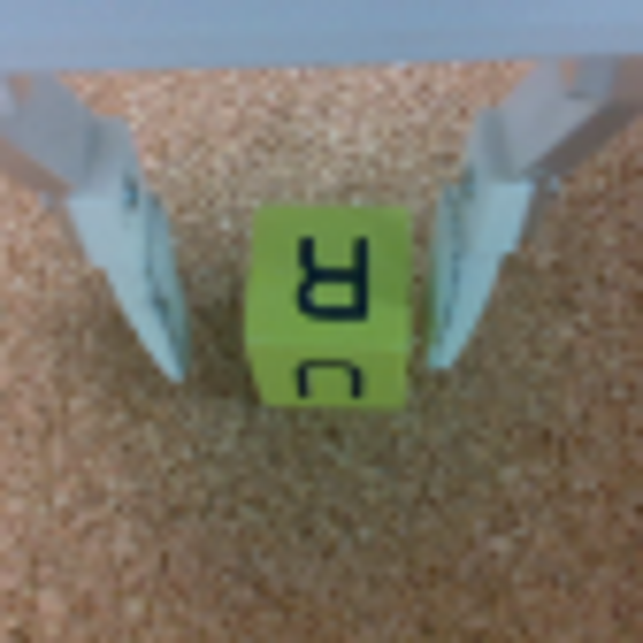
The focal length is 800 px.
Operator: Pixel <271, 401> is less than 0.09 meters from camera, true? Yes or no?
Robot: No
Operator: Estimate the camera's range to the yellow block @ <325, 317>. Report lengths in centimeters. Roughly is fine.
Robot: 17 centimeters
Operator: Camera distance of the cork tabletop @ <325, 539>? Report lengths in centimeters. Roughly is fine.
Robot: 18 centimeters
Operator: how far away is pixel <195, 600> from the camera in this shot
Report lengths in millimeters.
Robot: 176 millimeters
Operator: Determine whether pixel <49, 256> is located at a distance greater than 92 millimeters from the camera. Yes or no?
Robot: Yes
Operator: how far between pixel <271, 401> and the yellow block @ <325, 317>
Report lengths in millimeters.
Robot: 34 millimeters
